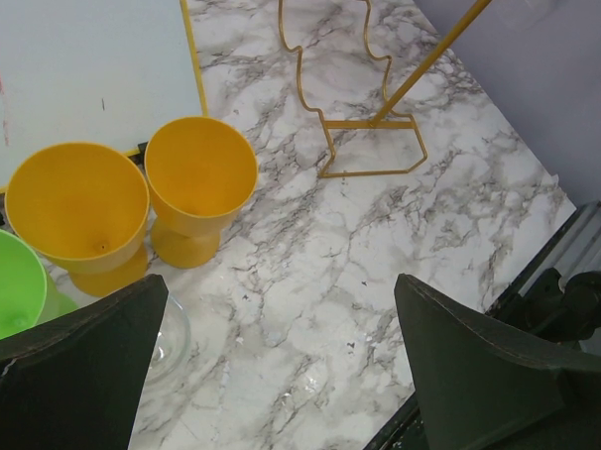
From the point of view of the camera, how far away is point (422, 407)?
0.390 ft

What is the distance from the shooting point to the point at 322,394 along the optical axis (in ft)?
1.391

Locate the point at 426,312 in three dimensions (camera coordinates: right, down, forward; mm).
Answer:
(38, 26, 115)

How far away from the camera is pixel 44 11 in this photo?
1.058 feet

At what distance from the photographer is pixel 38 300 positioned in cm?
29.8

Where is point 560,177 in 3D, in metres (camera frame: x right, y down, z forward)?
(0.489, -0.088, 0.727)

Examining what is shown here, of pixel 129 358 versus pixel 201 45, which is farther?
pixel 201 45

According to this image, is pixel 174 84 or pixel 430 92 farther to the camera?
pixel 430 92

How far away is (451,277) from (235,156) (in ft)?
1.213

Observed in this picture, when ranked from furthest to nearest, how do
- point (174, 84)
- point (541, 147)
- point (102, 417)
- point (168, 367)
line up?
point (541, 147)
point (174, 84)
point (168, 367)
point (102, 417)

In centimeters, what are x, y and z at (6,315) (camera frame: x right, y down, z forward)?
(-23.1, 7.1, 29.8)

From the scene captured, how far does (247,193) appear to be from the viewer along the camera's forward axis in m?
0.303

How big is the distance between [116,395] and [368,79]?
1.994 feet

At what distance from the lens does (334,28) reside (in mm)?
638

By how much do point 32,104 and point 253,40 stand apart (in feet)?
1.064

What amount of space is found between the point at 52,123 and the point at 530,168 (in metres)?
0.719

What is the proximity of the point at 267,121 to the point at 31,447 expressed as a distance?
48.8cm

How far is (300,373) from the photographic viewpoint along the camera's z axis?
42.4 centimetres

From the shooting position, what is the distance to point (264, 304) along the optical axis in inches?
17.20

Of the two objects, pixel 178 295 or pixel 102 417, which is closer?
pixel 102 417

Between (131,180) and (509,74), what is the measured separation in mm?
696

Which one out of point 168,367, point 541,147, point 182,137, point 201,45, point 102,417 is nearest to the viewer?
point 102,417

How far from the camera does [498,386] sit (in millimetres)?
75
